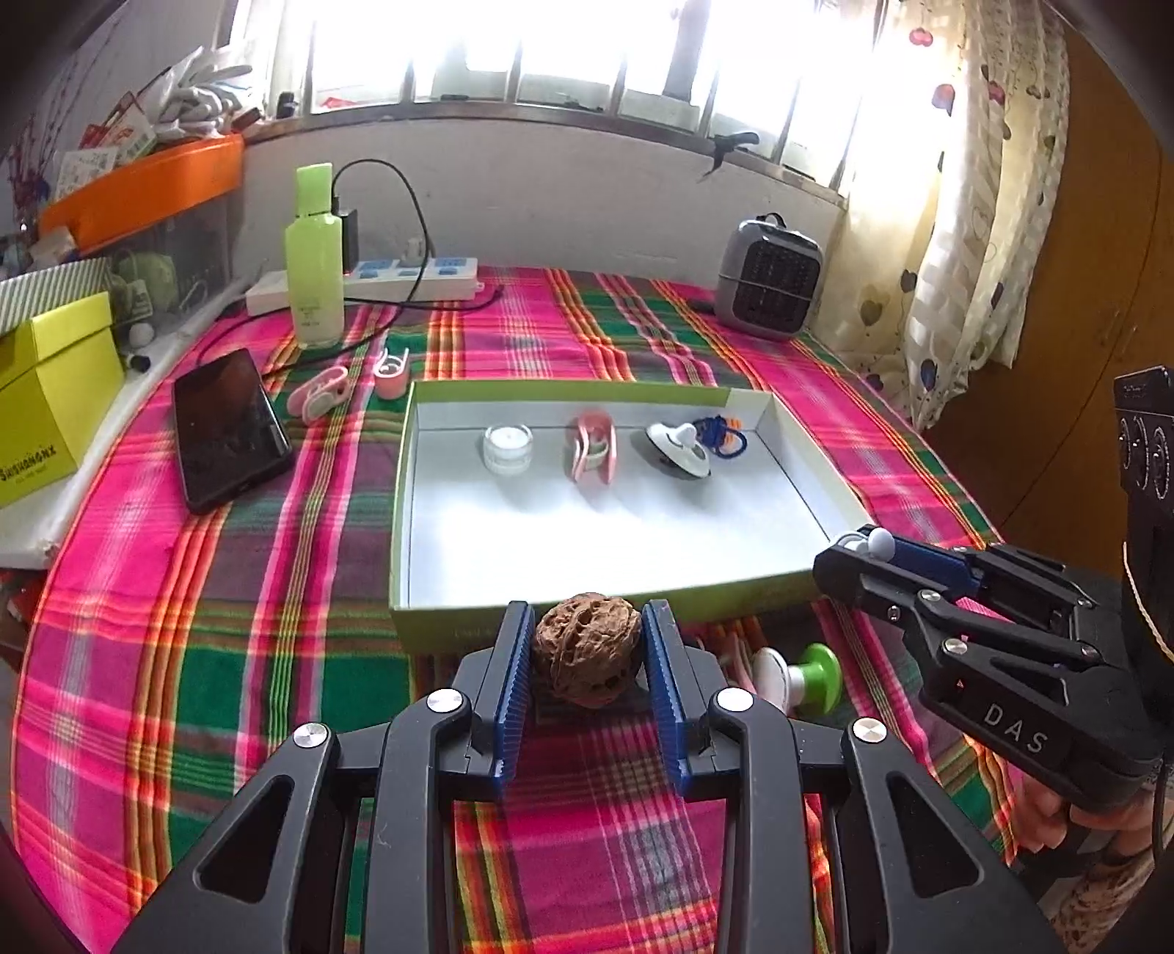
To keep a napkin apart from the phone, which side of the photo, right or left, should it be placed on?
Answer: Right.
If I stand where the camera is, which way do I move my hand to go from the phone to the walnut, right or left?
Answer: Right.
